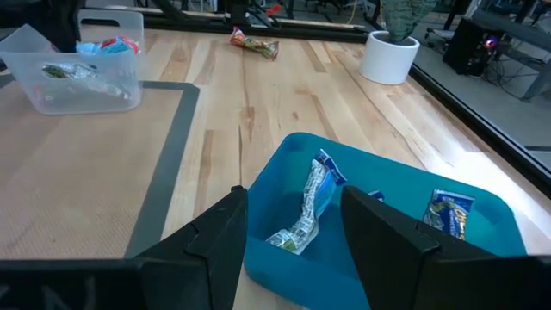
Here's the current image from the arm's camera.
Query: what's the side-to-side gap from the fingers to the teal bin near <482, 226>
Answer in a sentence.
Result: The off-center distance of the teal bin near <482, 226> from the gripper centerline is 15.7 cm to the right.
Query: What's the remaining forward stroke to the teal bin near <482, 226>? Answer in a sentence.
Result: The approach depth from the fingertips to the teal bin near <482, 226> is about 9.2 cm.
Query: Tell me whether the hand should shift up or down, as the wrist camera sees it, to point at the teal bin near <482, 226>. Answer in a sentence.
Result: Per the wrist feed, pointing the jaws at the teal bin near <482, 226> needs a move down.
